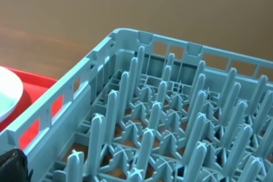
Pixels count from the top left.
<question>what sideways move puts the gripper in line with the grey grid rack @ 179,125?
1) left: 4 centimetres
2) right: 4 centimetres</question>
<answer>2)</answer>
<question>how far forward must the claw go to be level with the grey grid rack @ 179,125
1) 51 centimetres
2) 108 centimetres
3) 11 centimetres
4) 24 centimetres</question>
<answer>4)</answer>
